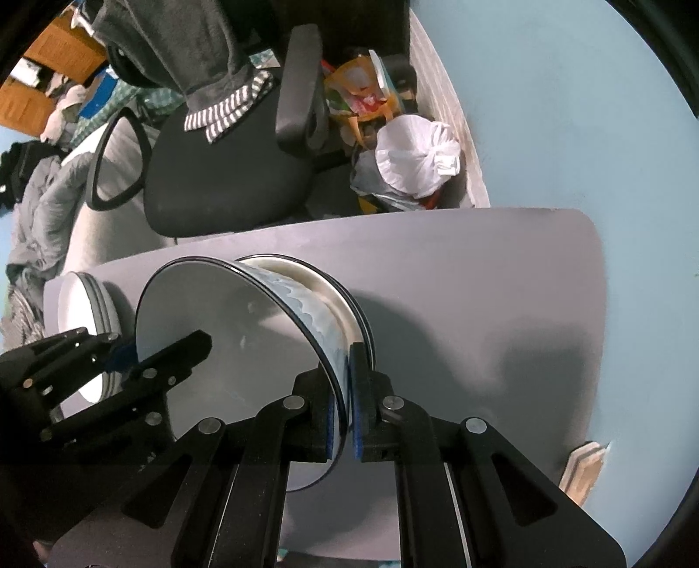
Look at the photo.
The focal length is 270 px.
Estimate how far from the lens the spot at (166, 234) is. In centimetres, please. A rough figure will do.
52 centimetres
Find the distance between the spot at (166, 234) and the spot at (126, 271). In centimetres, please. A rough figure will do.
33 centimetres
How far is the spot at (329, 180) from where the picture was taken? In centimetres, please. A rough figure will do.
81 centimetres
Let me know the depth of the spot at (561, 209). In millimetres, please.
157 millimetres
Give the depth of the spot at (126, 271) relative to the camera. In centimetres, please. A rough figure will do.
24 centimetres
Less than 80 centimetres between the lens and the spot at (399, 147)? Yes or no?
yes
